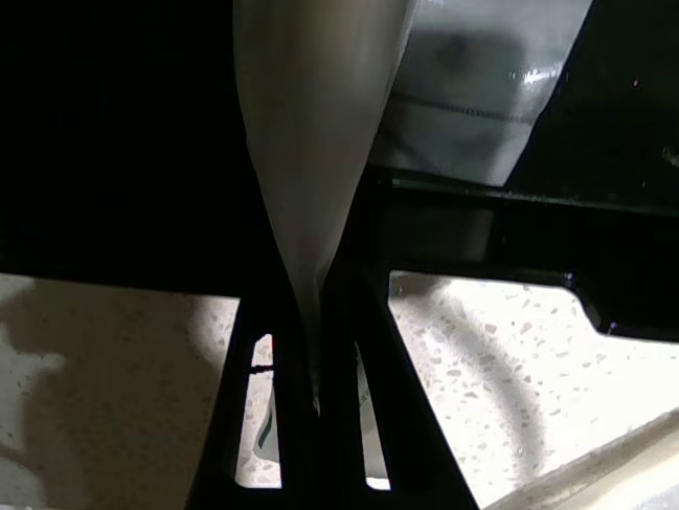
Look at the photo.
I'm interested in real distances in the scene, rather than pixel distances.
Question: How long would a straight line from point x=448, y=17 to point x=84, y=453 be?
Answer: 19.9 centimeters

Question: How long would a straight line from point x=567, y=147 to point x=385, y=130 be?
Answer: 4.2 centimeters

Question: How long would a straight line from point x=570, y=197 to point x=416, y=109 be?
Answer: 4.5 centimeters

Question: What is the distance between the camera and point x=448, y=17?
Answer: 15.1 centimeters

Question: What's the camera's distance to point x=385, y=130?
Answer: 16.6 centimeters

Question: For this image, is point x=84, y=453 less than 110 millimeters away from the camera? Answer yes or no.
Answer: No

